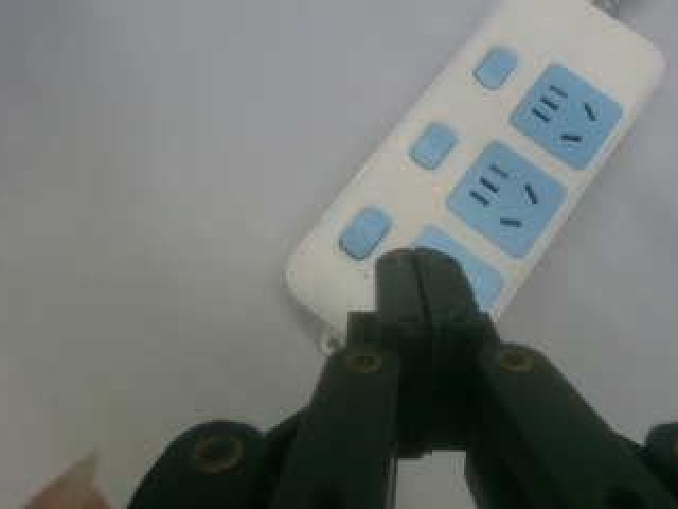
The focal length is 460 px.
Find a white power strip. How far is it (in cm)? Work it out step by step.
Pixel: (467, 187)
Edge pixels: (408, 117), (553, 237)
Size in pixels = √((553 − 408)² + (237 − 117)²) = 188 px
True size ≈ 7.0 cm
Depth = focal length × true size ÷ size in pixels = 460 × 7.0 ÷ 188 = 17.1 cm
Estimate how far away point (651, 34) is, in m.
0.221
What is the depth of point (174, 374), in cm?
18.0
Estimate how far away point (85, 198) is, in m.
0.191
